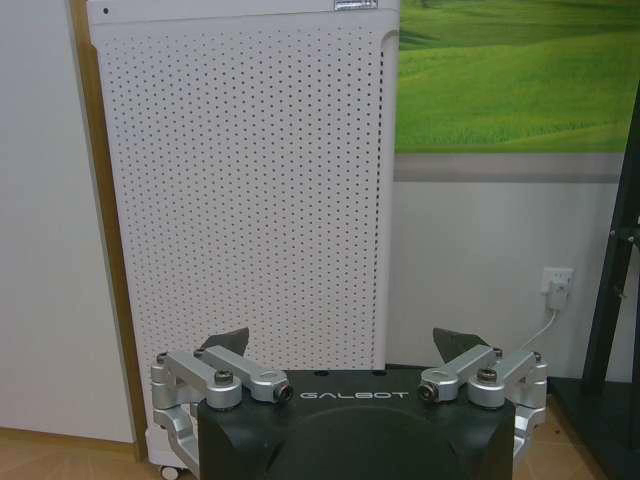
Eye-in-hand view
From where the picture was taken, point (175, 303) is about 33 in away.
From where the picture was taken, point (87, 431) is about 39 in away.
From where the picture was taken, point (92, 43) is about 28 in away.
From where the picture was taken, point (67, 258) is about 34 in away.
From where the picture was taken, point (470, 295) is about 49 in away.
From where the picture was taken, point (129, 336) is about 36 in away.
